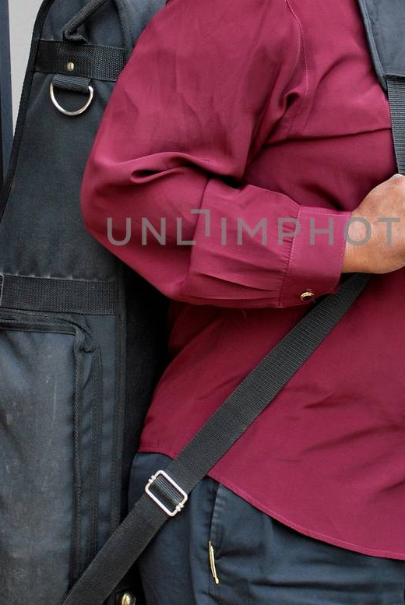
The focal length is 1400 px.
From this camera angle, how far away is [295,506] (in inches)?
67.8

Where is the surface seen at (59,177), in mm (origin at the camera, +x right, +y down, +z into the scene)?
(-189, -167, 1859)

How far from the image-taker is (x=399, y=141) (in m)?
1.70

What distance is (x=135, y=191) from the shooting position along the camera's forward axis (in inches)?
66.0

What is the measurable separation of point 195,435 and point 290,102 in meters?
0.43

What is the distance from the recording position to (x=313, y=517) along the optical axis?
172 centimetres

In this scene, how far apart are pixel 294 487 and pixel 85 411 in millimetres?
302

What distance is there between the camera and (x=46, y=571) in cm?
185

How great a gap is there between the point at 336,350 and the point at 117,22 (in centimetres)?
53

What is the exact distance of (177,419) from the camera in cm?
181

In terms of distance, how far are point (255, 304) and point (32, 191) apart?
382 mm

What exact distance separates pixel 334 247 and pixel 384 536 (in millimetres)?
385

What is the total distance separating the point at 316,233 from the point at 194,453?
325mm

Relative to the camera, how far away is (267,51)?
1.65 meters

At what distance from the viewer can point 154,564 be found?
181 centimetres

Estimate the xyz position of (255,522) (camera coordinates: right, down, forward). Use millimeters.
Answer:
(66, 269, 1727)

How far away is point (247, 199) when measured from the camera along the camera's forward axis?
166 centimetres

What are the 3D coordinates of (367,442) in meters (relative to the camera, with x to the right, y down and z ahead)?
(0.21, 0.18, 1.76)
